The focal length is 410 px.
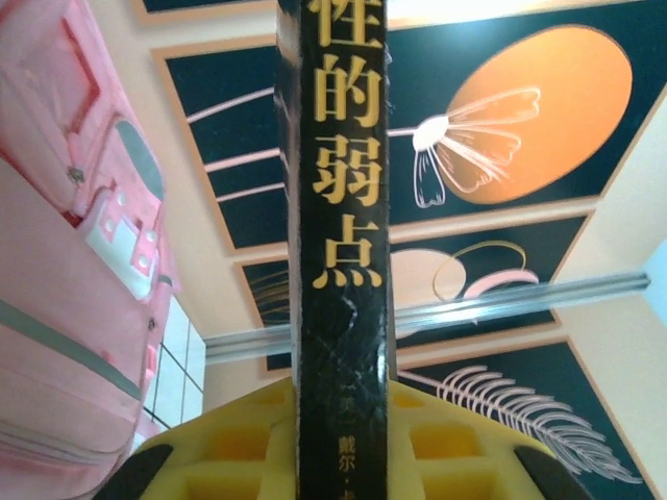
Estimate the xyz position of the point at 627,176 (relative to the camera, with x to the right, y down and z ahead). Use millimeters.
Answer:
(487, -125, 671)

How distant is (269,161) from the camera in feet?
1.782

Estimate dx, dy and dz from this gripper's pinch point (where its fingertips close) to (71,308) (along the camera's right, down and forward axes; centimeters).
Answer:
(-17.8, 0.4, 18.4)

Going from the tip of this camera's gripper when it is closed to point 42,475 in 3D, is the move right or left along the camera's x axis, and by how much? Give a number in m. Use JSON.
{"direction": "left", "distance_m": 0.170}

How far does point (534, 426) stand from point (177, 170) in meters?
0.737

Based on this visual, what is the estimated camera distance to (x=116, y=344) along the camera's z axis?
0.328 metres

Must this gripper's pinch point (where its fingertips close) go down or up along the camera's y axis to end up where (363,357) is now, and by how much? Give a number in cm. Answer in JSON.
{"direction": "up", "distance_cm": 1.9}

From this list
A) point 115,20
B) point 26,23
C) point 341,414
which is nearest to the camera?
point 341,414

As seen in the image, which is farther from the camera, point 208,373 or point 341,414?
point 208,373

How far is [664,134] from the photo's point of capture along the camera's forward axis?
0.610m

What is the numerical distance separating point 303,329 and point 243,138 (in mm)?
485

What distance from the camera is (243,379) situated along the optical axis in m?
0.826

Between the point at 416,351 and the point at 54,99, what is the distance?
29.04 inches

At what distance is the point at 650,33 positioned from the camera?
0.480 metres

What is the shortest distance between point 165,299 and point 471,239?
0.520 metres

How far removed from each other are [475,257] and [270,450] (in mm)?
774

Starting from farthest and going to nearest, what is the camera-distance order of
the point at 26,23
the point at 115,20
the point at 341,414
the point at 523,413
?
the point at 523,413
the point at 115,20
the point at 26,23
the point at 341,414

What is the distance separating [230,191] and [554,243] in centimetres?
61.4

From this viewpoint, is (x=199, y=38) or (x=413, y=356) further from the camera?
(x=413, y=356)

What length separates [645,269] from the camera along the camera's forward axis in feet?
2.954

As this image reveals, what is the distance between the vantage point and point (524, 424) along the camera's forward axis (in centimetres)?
74.6

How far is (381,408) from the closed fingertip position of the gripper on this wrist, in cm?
3.5

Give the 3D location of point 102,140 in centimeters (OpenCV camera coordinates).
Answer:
(-20.5, -10.1, 36.6)

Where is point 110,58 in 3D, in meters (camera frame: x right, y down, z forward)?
(-0.218, -0.191, 0.403)

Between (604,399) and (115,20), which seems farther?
(604,399)

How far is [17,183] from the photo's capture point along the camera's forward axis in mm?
246

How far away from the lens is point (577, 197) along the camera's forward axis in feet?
2.267
